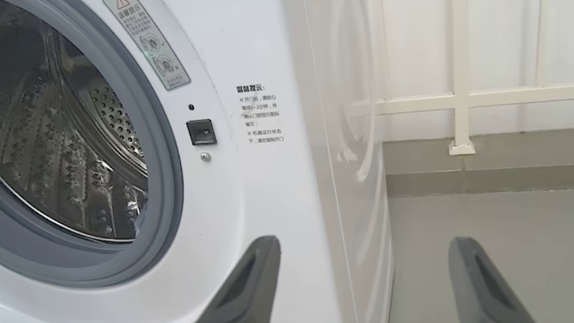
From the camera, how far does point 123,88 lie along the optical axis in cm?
37.1

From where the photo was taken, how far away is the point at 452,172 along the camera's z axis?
3.354 ft

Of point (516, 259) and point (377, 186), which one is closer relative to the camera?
point (377, 186)

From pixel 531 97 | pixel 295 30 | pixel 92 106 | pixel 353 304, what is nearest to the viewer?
pixel 295 30

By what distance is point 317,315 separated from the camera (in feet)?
1.34

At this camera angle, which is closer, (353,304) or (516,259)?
(353,304)

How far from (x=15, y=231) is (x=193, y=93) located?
0.33m

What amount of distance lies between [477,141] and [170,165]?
98.5 cm

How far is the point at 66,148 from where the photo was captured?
737 millimetres

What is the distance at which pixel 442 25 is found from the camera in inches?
40.07

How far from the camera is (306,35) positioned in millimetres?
331

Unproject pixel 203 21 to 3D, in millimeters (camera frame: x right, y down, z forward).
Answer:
(-58, -98, 315)

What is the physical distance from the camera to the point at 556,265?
742mm

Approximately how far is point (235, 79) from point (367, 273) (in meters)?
0.33

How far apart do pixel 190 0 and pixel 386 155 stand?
92.7 centimetres

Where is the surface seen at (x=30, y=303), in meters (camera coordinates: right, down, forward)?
(-0.303, 0.170, 0.542)

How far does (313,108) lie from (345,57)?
0.14 metres

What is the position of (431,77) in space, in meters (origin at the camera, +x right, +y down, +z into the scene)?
(0.373, -0.216, 1.074)

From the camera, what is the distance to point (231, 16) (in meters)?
0.31

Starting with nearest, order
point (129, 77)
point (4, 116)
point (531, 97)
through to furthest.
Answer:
point (129, 77) < point (4, 116) < point (531, 97)

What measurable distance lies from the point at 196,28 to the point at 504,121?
1050 millimetres

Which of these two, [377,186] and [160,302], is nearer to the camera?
[160,302]

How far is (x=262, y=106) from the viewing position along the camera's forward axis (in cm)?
33.0
